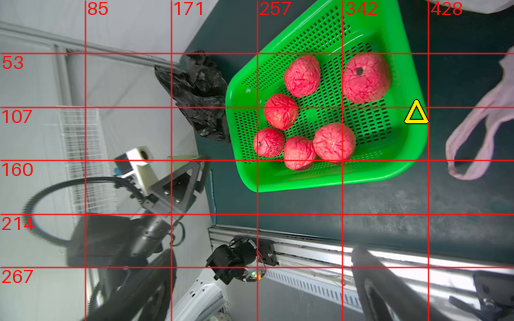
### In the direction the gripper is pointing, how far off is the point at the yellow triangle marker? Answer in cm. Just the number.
15.2

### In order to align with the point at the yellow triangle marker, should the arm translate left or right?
right

